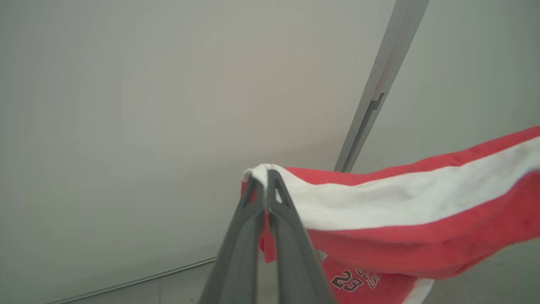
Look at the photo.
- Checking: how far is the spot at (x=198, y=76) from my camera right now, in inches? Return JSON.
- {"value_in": 9.1}
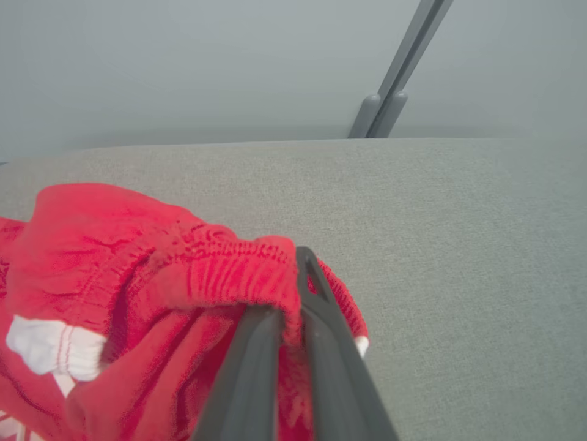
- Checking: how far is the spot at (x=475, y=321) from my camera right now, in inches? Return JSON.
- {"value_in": 11.7}
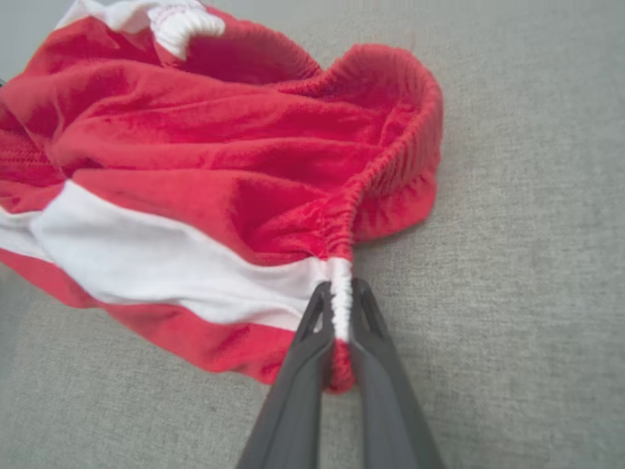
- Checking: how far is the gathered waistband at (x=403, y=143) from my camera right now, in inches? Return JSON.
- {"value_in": 3.7}
